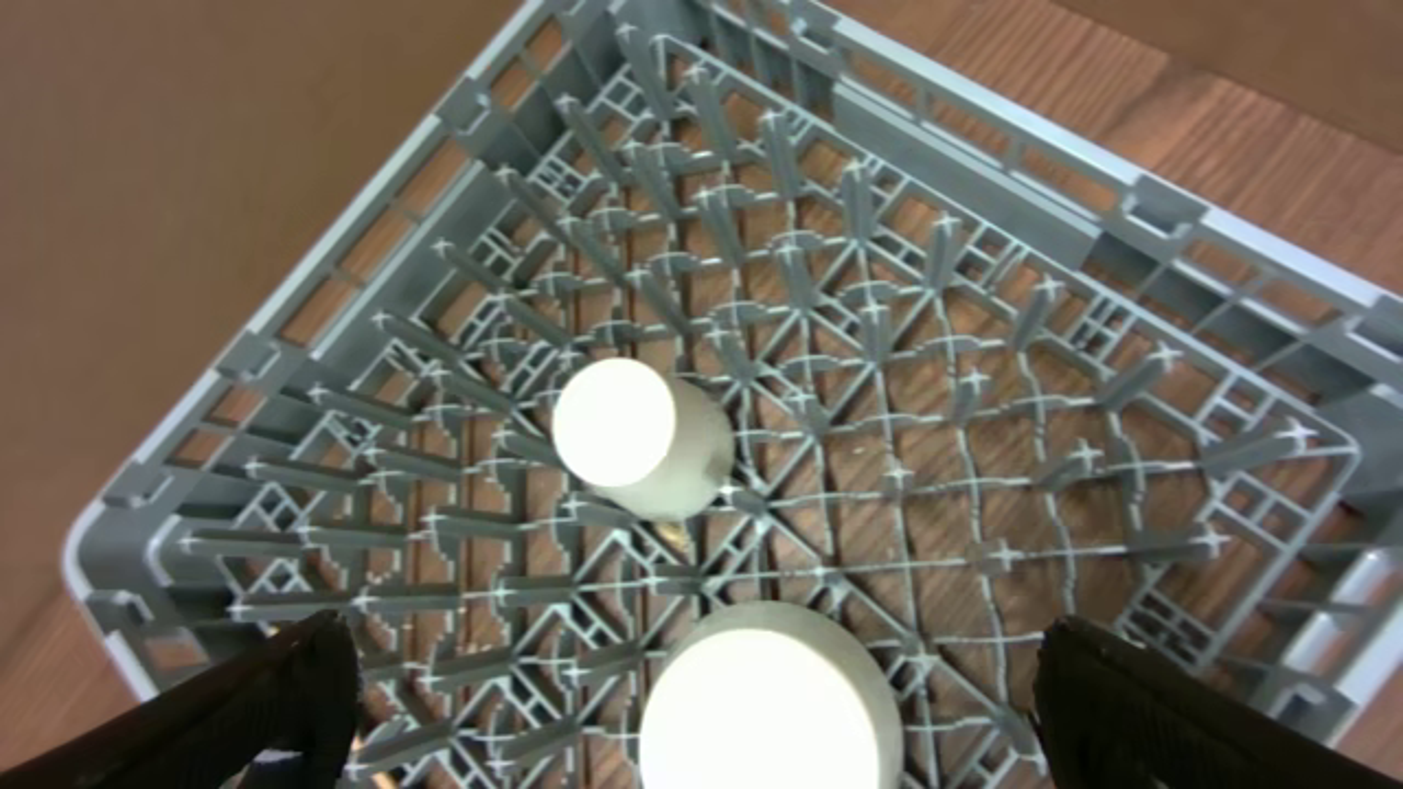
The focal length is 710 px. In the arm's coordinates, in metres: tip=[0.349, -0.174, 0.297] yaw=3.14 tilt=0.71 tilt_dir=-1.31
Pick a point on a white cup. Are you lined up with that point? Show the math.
White cup: pixel (641, 428)
Going straight down, the gripper lands at: (820, 593)
Gap right in the picture ≈ -0.068 m
Gap up in the picture ≈ 0.072 m
Picture right, in the arm's axes = (cos(yaw), sin(yaw)) = (cos(3.14), sin(3.14)) = (-1.000, 0.002)
Picture up, in the arm's axes = (-sin(yaw), cos(yaw)) = (-0.002, -1.000)
Move = gap right · picture right + gap up · picture up = -0.068 · (-1.000, 0.002) + 0.072 · (-0.002, -1.000) = (0.068, -0.072) m
Goal = tip + move = (0.349, -0.174) + (0.068, -0.072) = (0.417, -0.246) m
Length of the move = √(0.068² + (-0.072)²) = 0.099 m
Lined up (within 0.02 m)? 0.099 ≥ 0.02, so no
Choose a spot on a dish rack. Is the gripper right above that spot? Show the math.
Dish rack: pixel (1055, 384)
Going straight down, the gripper lands at: (820, 593)
Gap right in the picture ≈ 0.127 m
Gap up in the picture ≈ 0.107 m
Picture right, in the arm's axes = (cos(yaw), sin(yaw)) = (cos(3.14), sin(3.14)) = (-1.000, 0.002)
Picture up, in the arm's axes = (-sin(yaw), cos(yaw)) = (-0.002, -1.000)
Move = gap right · picture right + gap up · picture up = 0.127 · (-1.000, 0.002) + 0.107 · (-0.002, -1.000) = (-0.127, -0.107) m
Goal = tip + move = (0.349, -0.174) + (-0.127, -0.107) = (0.222, -0.281) m
Length of the move = √((-0.127)² + (-0.107)²) = 0.166 m
Lined up (within 0.02 m)? 0.166 ≥ 0.02, so no
